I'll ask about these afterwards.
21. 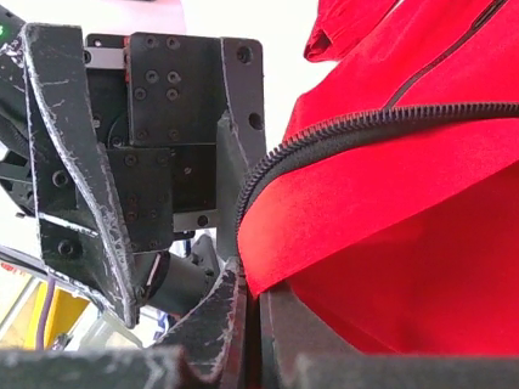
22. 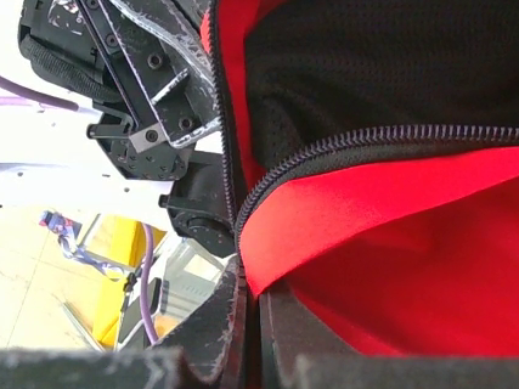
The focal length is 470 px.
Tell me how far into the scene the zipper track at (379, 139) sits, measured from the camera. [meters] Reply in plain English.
It's 0.141 meters away.
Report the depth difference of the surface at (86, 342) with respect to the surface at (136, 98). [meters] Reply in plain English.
Looks like 2.459 meters.
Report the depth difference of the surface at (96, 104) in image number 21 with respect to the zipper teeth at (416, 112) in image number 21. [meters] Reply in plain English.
It's 0.079 meters farther away.
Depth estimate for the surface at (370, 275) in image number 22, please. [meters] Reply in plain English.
I'd estimate 0.164 meters.
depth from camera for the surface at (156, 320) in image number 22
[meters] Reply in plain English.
Looks like 0.795 meters.
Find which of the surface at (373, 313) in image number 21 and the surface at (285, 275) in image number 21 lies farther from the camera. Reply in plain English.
The surface at (373, 313) in image number 21 is further.
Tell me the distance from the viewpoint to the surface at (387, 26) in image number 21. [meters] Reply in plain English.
Close to 0.469 meters.
